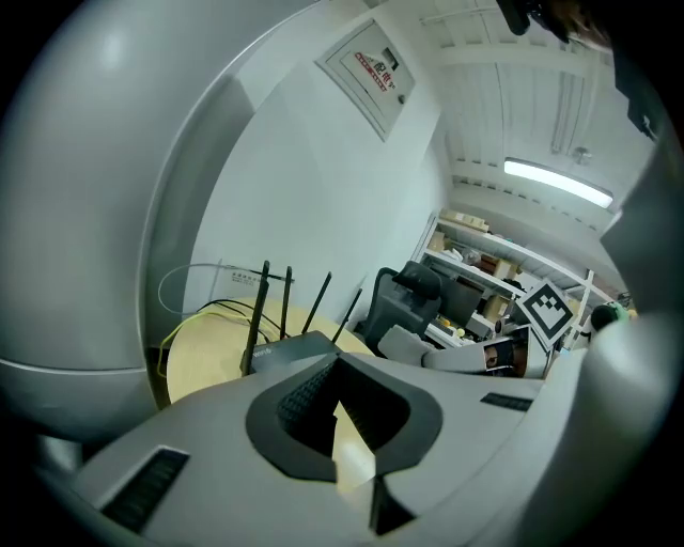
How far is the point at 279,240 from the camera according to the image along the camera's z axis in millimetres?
587

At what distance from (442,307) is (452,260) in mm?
650

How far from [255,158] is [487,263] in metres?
3.023

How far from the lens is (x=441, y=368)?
0.157m

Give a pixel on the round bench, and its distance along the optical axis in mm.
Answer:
(202,358), 235 mm

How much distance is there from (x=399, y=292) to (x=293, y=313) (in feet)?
2.392

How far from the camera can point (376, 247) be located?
1028 millimetres

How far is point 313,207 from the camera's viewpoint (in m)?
0.623

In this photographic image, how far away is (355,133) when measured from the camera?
578mm

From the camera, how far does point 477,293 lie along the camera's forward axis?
1306 millimetres

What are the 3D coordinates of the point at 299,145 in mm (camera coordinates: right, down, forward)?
(-143, -440, 474)

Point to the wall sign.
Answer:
[372, 66]

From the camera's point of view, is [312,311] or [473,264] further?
[473,264]

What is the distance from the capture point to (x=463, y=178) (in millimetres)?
2209

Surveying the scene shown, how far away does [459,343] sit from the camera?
3.739 ft

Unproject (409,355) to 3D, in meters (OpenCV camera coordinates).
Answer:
(0.095, 0.116, 0.196)

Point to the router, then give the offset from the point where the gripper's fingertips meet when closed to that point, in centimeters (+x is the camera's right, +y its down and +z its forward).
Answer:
(295,346), offset (-11.7, 13.0, 25.1)

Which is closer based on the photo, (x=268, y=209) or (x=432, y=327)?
(x=268, y=209)

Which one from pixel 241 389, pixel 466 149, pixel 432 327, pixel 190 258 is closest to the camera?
pixel 241 389

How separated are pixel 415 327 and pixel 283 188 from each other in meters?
1.126
